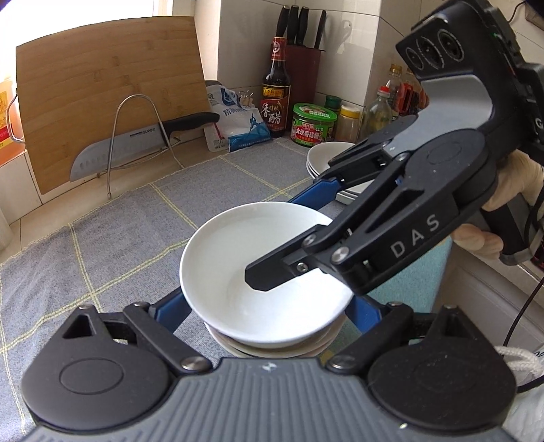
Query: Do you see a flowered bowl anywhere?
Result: no
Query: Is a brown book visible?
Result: no
